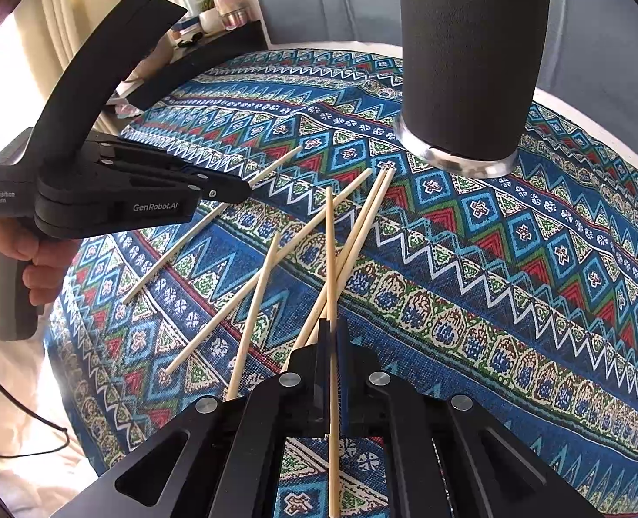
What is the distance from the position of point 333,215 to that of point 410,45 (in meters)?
0.137

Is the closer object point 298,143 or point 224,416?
point 224,416

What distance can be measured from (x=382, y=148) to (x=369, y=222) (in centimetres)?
8.2

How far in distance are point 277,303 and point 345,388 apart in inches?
3.31

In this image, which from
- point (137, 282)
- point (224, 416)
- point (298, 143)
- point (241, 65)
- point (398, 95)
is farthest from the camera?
point (241, 65)

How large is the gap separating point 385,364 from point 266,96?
12.98 inches

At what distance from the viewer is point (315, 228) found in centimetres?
17.3

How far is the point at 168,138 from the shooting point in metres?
0.294

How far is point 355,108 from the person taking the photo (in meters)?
0.245

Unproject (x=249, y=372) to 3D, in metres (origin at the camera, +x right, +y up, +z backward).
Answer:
(-0.038, -0.062, -0.134)

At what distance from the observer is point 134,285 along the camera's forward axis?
0.179m

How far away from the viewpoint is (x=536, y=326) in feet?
0.373

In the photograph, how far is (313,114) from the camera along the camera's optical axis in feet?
0.783

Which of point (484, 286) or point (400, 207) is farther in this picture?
point (400, 207)

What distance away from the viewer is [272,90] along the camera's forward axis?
304 millimetres

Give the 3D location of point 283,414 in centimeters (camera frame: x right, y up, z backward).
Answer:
(-1.0, -4.4, -6.7)

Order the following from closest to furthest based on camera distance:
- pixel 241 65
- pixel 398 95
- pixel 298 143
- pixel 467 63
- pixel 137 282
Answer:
pixel 467 63
pixel 137 282
pixel 298 143
pixel 398 95
pixel 241 65

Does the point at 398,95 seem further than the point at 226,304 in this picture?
Yes

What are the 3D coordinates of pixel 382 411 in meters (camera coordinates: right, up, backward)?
(0.018, -0.045, -0.068)

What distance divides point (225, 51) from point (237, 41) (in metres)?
0.041

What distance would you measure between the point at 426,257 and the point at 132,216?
0.154 meters

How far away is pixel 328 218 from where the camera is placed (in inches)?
6.37

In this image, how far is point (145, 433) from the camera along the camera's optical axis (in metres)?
0.119
